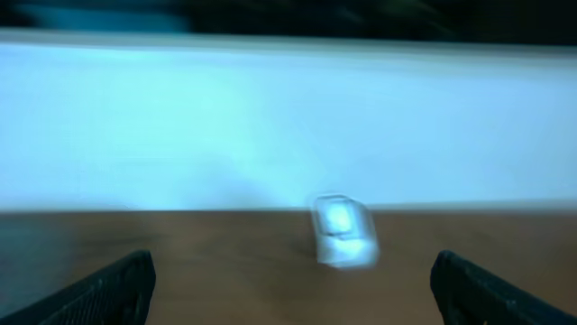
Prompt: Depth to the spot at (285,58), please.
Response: About 482 mm

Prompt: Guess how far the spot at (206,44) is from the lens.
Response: About 479 mm

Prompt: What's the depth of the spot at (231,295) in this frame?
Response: About 542 mm

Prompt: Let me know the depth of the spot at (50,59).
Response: About 466 mm

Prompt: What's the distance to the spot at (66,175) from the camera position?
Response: About 618 mm

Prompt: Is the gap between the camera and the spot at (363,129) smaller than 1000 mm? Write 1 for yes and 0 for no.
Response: 1

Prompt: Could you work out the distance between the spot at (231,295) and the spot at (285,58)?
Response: About 435 mm

